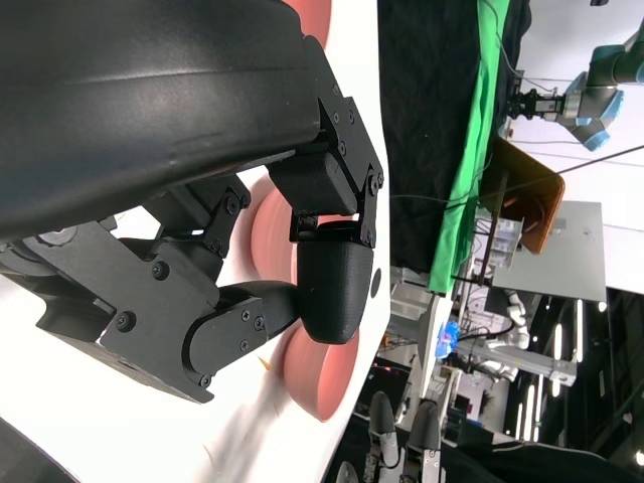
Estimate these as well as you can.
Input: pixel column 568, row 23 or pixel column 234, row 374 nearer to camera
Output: pixel column 234, row 374
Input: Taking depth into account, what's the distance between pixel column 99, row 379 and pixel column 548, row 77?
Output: 2.29 metres
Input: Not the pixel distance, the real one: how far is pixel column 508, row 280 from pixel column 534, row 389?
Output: 3.66 metres
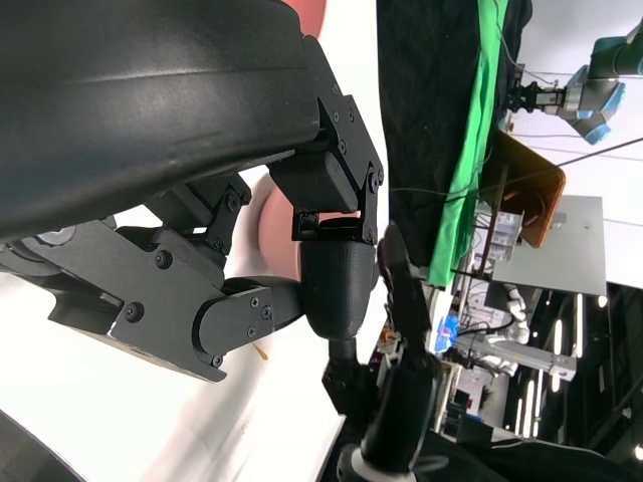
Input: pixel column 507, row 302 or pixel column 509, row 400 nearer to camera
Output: pixel column 507, row 302
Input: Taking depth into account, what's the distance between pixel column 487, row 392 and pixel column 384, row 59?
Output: 4.52 metres
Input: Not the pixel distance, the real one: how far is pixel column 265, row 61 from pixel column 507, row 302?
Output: 2.96 metres
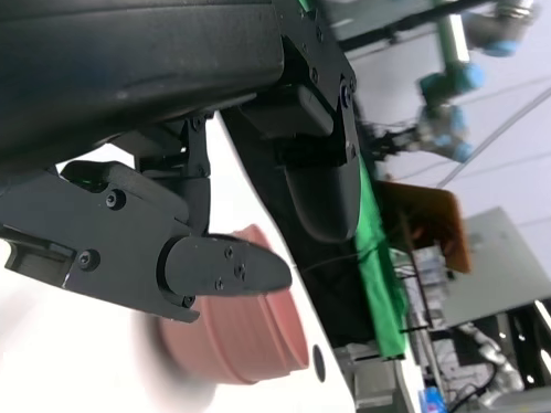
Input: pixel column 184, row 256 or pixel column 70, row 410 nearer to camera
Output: pixel column 184, row 256
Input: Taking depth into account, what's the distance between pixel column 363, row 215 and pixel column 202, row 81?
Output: 1.02 metres
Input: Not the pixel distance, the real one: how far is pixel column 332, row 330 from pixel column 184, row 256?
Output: 1.07 metres
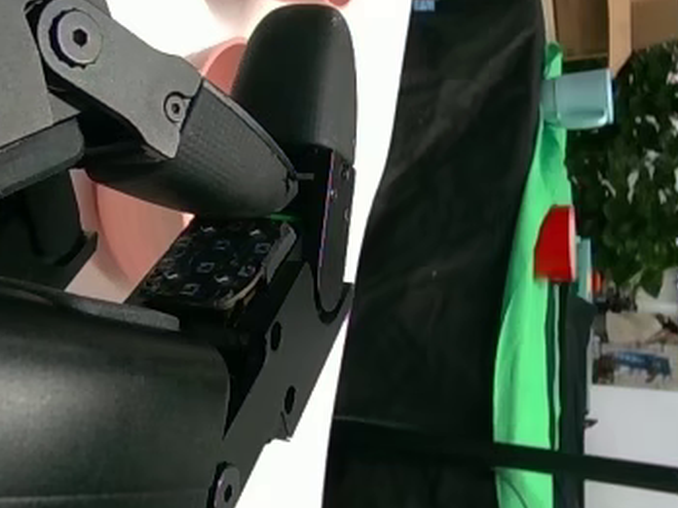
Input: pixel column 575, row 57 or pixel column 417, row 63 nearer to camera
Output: pixel column 417, row 63
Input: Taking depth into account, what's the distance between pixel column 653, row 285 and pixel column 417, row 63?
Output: 2.50 metres
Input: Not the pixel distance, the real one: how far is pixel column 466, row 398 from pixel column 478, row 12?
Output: 0.49 metres
